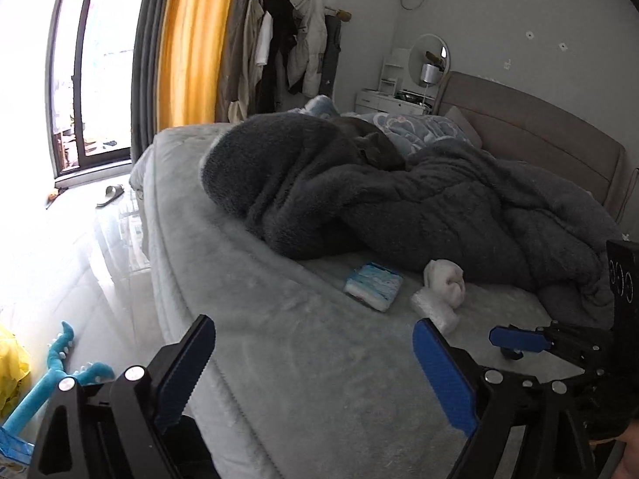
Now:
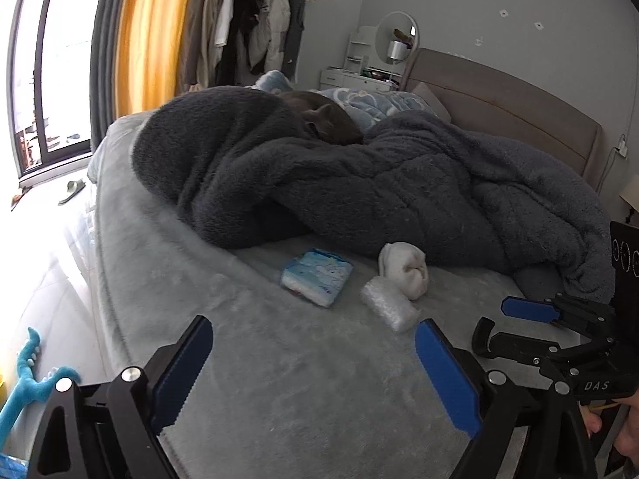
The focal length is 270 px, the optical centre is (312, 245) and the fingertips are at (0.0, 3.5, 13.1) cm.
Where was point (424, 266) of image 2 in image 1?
[462, 281]
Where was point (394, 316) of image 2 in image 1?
[439, 321]
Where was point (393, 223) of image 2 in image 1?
[437, 243]
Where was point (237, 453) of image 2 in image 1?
[315, 428]
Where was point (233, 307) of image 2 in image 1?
[306, 308]
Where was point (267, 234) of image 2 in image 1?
[329, 248]
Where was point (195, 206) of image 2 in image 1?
[266, 219]
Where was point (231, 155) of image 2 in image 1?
[304, 177]
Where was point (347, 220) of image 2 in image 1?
[400, 239]
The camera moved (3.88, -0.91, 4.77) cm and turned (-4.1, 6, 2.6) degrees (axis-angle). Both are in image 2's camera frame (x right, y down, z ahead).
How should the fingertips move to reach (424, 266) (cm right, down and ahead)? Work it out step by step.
In image 1: (462, 281)
Lens distortion: too large to triangulate
Depth by eye ~ 30.3 cm
Right of the camera ~ 13.4 cm
Down from the camera ~ 2.5 cm
From the fingertips = (right, down, depth) - fingertips = (13.4, 2.5, 30.3) - (0.0, 3.5, 13.1) = (13.4, -1.0, 17.2) cm
Between the fingers? no
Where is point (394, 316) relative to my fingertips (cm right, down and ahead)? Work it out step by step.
In image 1: (439, 321)
Lens distortion: too large to triangulate
Depth by eye ~ 24.0 cm
Right of the camera ~ 7.8 cm
Down from the camera ~ 6.7 cm
From the fingertips = (right, down, depth) - fingertips = (7.8, 6.7, 24.0) - (0.0, 3.5, 13.1) = (7.8, 3.2, 10.9) cm
Between the fingers? no
